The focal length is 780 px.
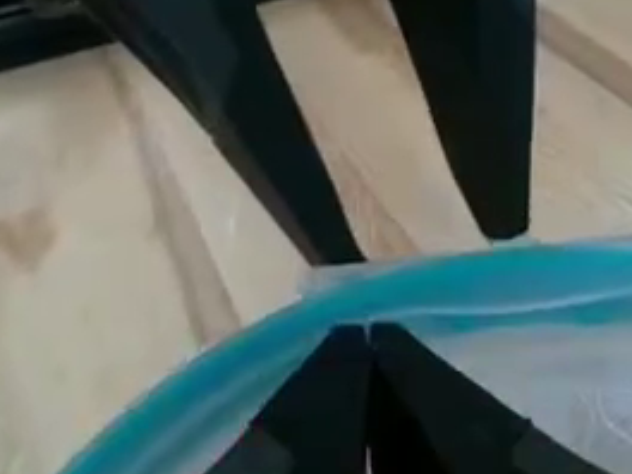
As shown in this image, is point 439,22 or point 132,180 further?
point 132,180

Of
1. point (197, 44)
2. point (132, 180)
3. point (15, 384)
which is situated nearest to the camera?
point (197, 44)

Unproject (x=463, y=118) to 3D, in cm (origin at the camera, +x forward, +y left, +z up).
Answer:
(11.6, -2.2, 1.8)

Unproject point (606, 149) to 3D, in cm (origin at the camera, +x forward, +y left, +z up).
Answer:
(22.9, -8.5, 2.6)

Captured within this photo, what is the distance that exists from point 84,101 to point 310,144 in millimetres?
175

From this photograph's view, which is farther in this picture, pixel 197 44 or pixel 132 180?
pixel 132 180

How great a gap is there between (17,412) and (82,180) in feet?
0.269

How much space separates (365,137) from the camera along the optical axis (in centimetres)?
23.9

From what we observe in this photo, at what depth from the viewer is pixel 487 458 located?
0.068 meters

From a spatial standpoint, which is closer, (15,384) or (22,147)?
(15,384)

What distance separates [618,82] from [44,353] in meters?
0.193

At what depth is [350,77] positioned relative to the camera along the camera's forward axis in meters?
0.265

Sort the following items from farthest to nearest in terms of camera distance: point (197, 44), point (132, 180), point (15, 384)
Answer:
point (132, 180) > point (15, 384) > point (197, 44)

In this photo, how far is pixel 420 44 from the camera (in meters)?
0.118

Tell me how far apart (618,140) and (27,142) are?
18.5 cm

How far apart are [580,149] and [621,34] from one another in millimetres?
69

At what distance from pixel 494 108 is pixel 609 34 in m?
0.187

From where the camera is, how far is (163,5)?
10.3cm

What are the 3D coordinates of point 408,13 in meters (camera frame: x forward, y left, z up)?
(0.118, -0.014, 0.034)

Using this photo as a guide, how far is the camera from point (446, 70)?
0.378 feet

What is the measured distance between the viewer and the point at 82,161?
0.240 metres

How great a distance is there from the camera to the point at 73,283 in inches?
7.93

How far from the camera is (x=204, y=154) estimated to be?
0.238 metres
